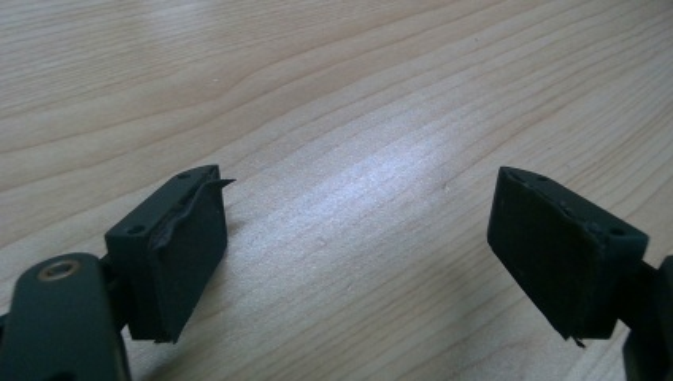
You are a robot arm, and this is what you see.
Range to the surface at (572, 223)?
Options: 2.2 centimeters | 6.9 centimeters | 4.7 centimeters | 3.2 centimeters
6.9 centimeters
How far away from the viewer does the surface at (627, 148) sit?
Options: 58.4 centimeters | 23.7 centimeters | 37.2 centimeters | 15.1 centimeters
15.1 centimeters
How much distance separates the camera from the surface at (445, 86)?
Options: 9.6 centimeters | 14.7 centimeters | 6.2 centimeters | 22.8 centimeters
14.7 centimeters
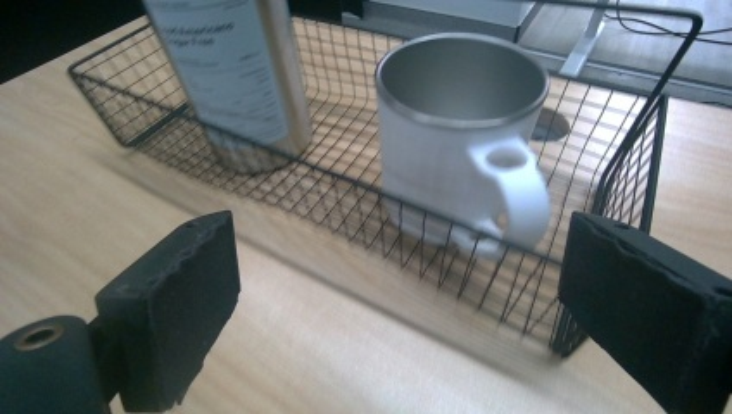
Range to the surface at (232, 185)?
Options: 29.6 centimeters | 43.8 centimeters
29.6 centimeters
How far away from the viewer does the surface at (472, 338) sit?
Options: 20.6 centimeters | 4.7 centimeters | 2.2 centimeters | 9.8 centimeters
20.6 centimeters
How much distance separates the camera from the surface at (66, 271)?
Options: 14.0 centimeters | 46.4 centimeters | 25.5 centimeters | 84.6 centimeters
25.5 centimeters
